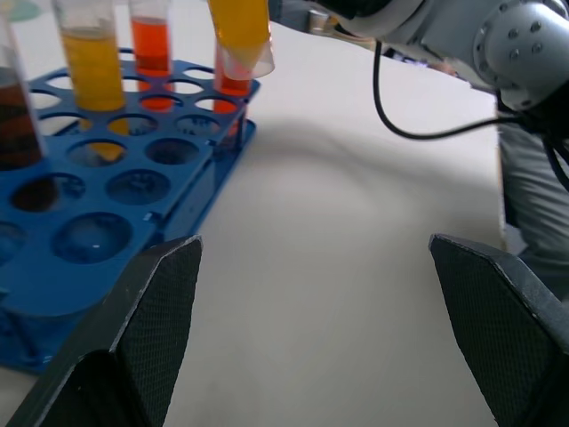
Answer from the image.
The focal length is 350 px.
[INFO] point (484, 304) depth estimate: 7.5cm
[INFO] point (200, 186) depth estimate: 20.1cm
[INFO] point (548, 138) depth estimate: 25.9cm
